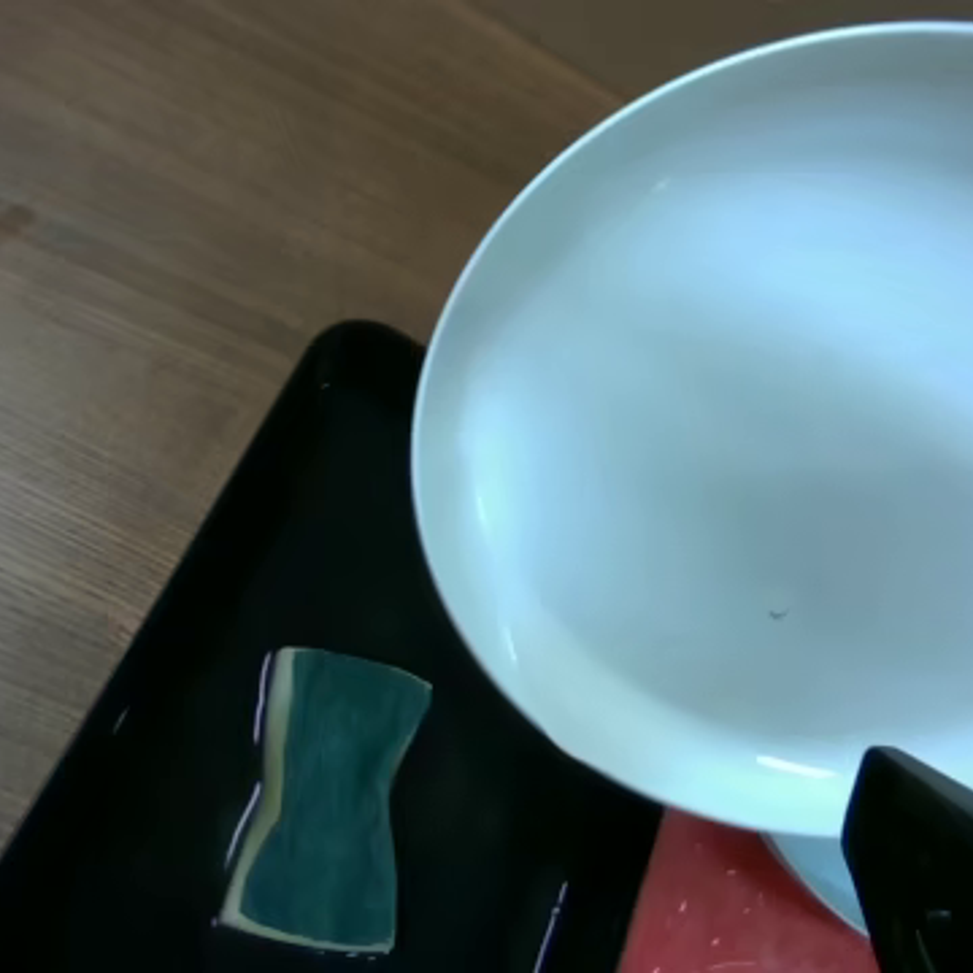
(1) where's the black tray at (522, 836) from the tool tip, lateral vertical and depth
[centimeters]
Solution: Right: 4.1 centimetres; down: 18.5 centimetres; forward: 16.2 centimetres
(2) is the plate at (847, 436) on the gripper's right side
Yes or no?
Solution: Yes
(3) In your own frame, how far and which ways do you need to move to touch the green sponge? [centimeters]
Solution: Left: 3.3 centimetres; down: 17.7 centimetres; forward: 13.0 centimetres
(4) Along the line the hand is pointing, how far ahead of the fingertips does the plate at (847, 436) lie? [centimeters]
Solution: ~10.7 centimetres
